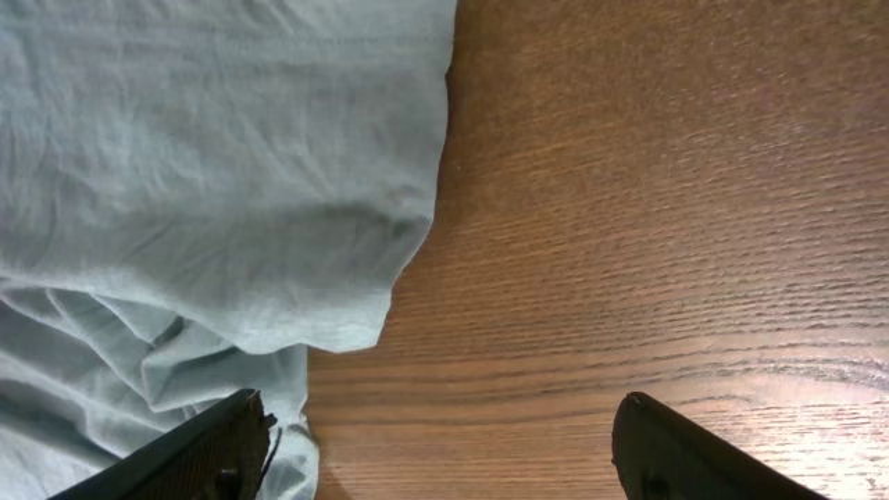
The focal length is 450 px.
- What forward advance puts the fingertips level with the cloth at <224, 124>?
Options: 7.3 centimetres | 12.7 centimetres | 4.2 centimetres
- 12.7 centimetres
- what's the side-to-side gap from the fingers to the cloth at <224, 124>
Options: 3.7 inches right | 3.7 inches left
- 3.7 inches left
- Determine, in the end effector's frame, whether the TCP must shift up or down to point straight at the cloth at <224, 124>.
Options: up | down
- up
